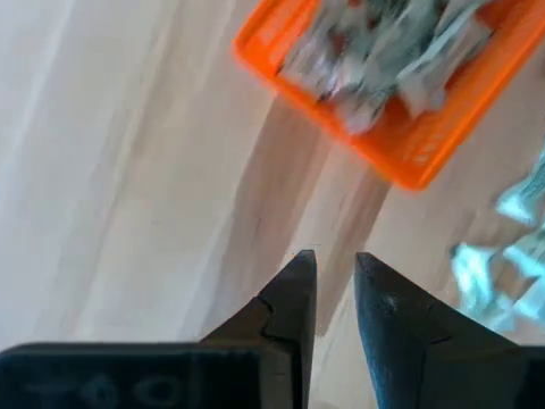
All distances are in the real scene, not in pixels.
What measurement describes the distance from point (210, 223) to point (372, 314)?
0.167 m

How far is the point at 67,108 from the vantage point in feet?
0.791

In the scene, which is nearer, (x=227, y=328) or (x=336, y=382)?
(x=227, y=328)

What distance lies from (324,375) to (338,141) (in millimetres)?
152

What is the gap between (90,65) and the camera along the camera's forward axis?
0.782 feet

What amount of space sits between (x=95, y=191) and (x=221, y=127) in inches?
3.54

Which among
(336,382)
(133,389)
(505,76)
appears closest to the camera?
(133,389)

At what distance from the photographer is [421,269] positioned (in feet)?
0.748

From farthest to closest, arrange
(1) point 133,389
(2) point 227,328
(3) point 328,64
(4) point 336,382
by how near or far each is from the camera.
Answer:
(4) point 336,382
(3) point 328,64
(2) point 227,328
(1) point 133,389

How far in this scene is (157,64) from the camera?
0.235m

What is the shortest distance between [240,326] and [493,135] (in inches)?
8.70

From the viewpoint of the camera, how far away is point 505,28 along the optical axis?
7.65 inches

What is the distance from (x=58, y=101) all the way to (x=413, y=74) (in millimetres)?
216

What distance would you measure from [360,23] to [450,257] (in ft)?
0.504

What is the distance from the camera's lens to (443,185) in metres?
0.224

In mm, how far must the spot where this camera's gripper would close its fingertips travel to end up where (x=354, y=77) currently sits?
137

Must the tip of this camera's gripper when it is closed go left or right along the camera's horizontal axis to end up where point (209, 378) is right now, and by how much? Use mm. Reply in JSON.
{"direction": "left", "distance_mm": 26}

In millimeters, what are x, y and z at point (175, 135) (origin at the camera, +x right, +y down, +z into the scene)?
(-60, -43, 237)

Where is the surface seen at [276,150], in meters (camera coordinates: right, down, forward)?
(0.003, -0.034, 0.232)

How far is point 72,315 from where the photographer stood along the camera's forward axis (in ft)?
0.818

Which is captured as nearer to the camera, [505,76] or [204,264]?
[505,76]

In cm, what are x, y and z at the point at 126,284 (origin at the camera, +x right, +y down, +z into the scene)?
(-9.3, 5.2, 24.5)

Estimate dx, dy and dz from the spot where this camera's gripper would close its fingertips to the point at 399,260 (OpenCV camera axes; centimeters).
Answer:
(6.1, 1.6, 12.1)

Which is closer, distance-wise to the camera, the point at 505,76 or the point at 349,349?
the point at 505,76

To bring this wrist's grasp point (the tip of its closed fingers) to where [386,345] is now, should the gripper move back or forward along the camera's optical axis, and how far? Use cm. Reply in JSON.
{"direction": "back", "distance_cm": 3.3}

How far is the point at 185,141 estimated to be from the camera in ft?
0.775

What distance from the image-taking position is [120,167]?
0.241 m
